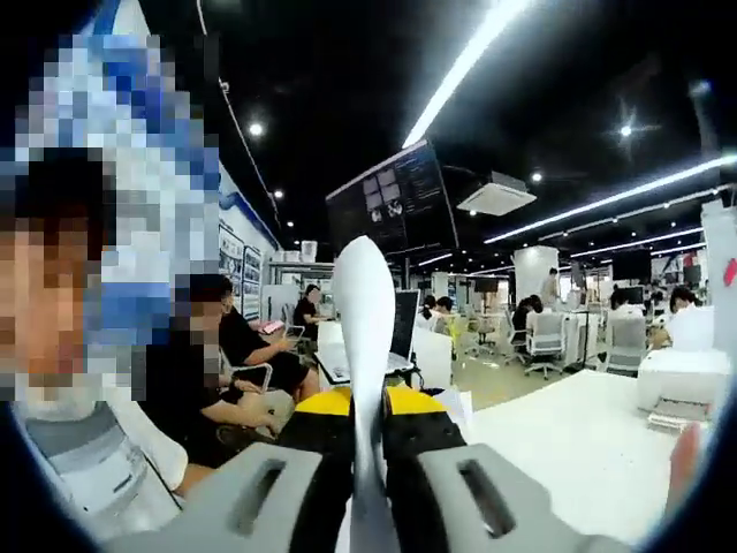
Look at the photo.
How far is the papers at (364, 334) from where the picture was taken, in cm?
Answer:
12 centimetres
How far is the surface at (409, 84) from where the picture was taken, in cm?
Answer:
160 centimetres
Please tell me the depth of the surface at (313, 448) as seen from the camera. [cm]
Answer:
6 centimetres
